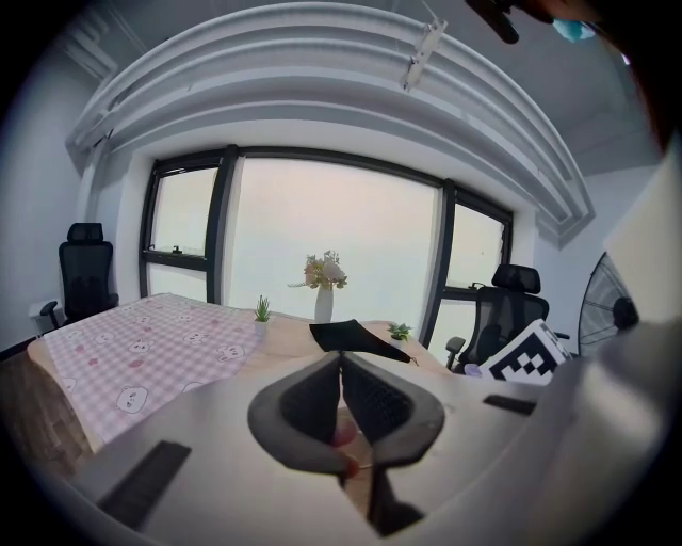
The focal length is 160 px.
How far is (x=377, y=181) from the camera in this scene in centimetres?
108.5

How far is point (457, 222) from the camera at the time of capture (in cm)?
113.7

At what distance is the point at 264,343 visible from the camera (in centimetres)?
49.7

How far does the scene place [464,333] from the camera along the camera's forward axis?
1251 millimetres

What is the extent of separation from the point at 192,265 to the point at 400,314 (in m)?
1.691

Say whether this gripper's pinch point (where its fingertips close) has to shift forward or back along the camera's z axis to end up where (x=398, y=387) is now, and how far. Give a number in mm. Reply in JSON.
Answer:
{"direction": "back", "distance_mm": 47}

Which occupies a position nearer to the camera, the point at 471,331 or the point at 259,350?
the point at 259,350

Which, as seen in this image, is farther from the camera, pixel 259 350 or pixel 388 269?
pixel 388 269

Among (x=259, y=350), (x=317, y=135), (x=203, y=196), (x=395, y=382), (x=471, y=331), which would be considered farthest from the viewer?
(x=471, y=331)

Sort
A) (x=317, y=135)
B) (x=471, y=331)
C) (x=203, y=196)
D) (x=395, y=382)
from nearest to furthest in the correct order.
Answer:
(x=395, y=382)
(x=317, y=135)
(x=203, y=196)
(x=471, y=331)

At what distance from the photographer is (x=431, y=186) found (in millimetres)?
1108

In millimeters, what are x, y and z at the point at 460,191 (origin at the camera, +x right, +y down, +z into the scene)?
(998, -677, 1073)

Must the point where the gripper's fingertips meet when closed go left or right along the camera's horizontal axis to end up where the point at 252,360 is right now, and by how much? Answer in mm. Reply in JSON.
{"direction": "left", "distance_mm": 265}

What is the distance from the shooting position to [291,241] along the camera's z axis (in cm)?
109.2

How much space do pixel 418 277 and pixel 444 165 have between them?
0.853 meters

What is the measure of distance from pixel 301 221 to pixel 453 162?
111.9 centimetres

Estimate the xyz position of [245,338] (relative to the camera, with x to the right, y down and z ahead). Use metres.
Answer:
(-0.336, 0.233, 0.498)

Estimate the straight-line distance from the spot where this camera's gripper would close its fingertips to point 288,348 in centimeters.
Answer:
47.8

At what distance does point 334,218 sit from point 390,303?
0.764m

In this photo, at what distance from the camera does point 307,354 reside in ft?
1.577

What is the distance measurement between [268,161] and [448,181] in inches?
55.23

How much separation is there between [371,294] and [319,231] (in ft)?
1.949

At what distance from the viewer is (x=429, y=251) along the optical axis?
1.182 m

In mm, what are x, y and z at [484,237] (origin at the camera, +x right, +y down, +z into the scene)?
(1324, -327, 1179)

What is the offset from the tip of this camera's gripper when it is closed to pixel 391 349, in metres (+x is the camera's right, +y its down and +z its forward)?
(0.177, 0.225, 0.429)

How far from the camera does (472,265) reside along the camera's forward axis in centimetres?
120.3

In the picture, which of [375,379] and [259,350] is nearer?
[375,379]
